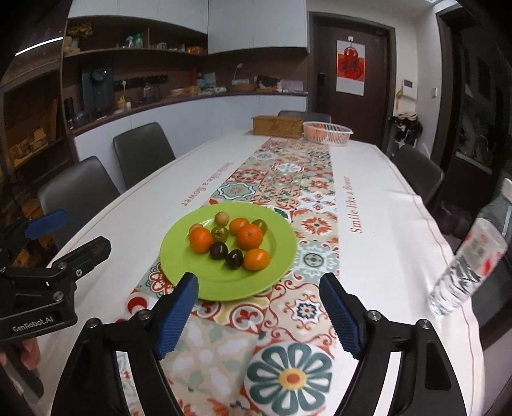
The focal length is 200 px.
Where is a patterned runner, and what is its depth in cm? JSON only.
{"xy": [260, 354], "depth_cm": 18.3}
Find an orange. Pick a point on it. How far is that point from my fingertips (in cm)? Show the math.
Where the fingertips would meet: at (260, 274), depth ≈ 12.9 cm
Orange: at (256, 259), depth ≈ 26.5 cm
Ahead = object depth - fingertip depth = 26.5 - 12.9 = 13.6 cm
Right of the fingertips ≈ -0.4 cm
Down from the fingertips ≈ 1.6 cm
Total distance = √(ahead² + right² + down²) = √(13.6² + (-0.4)² + 1.6²) = 13.7 cm
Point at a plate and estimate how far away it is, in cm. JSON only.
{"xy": [221, 283], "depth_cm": 25.0}
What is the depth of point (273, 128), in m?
0.937
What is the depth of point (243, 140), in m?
0.895
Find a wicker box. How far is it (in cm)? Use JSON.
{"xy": [272, 126], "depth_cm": 93.0}
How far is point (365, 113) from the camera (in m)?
1.806
